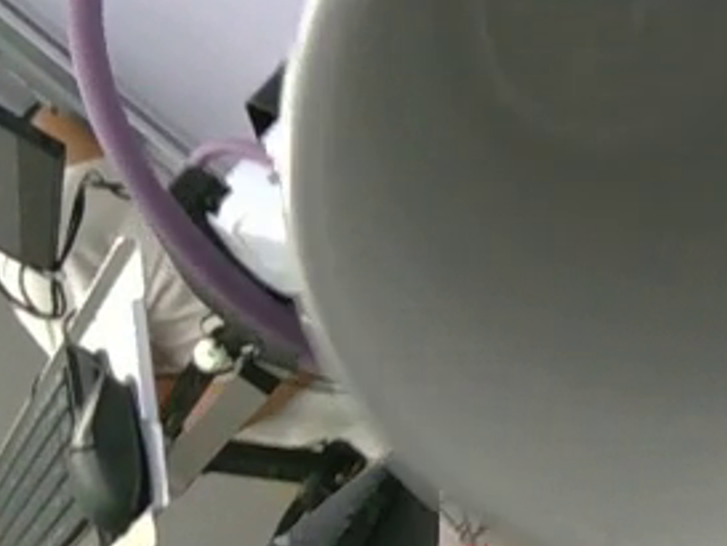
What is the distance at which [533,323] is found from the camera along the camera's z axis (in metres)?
0.105

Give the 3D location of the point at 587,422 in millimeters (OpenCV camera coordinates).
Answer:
(19, 13, 96)

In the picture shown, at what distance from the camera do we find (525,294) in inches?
4.25

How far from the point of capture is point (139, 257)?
769mm

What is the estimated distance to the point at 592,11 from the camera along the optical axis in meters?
0.126

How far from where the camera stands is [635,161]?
5.07 inches

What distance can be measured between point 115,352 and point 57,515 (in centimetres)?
13.6

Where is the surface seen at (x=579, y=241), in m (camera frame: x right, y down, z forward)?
(0.023, -0.003, 0.118)

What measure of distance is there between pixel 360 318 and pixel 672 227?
0.151 feet

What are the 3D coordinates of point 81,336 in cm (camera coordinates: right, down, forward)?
(-18.9, 4.5, 84.4)

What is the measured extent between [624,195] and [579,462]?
4.2 cm

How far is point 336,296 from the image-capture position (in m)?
0.085

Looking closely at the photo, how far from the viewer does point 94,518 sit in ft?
2.421

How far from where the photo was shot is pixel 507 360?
0.323 feet

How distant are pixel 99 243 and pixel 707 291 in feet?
2.591

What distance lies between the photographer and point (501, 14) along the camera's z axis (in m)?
0.129
